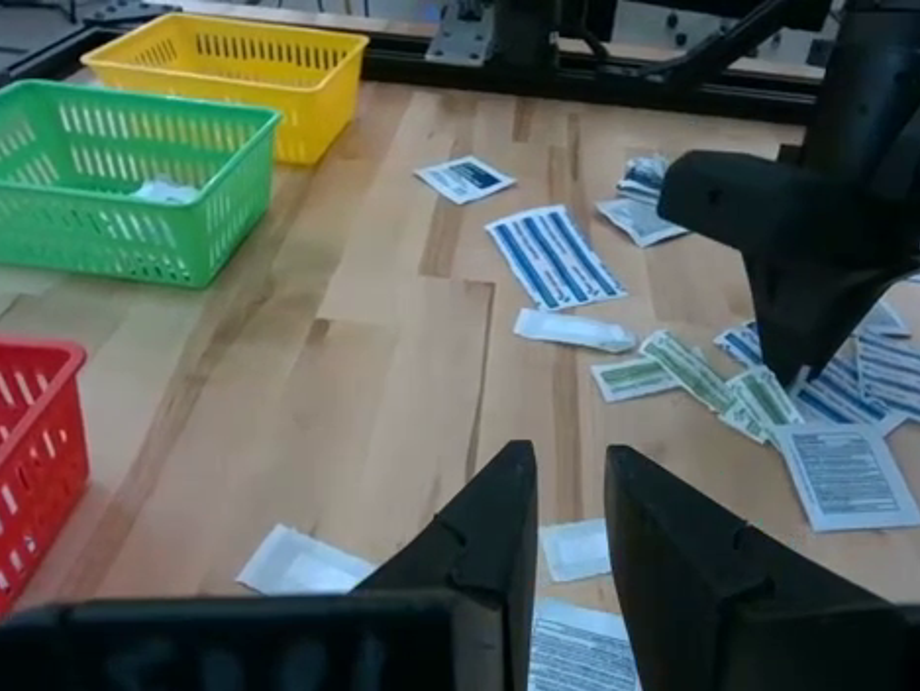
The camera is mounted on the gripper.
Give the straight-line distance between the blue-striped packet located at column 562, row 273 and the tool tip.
25.9cm.
